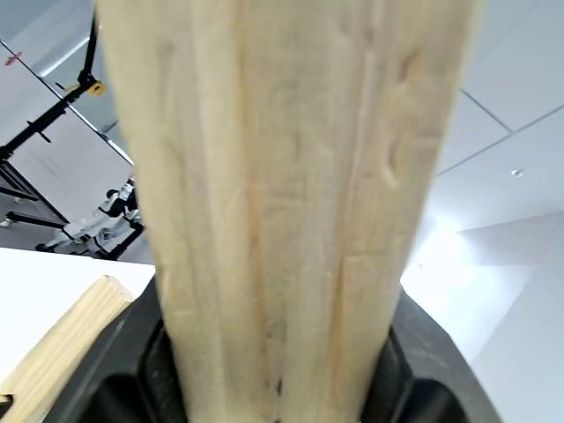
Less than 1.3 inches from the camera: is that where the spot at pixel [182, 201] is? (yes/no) no
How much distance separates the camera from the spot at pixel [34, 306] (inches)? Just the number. 18.6
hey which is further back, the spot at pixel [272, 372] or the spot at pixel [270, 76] spot at pixel [272, 372]
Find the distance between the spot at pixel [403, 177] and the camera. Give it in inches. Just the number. 1.8
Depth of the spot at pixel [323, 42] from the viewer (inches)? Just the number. 1.5
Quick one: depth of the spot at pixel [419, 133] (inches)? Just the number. 1.8
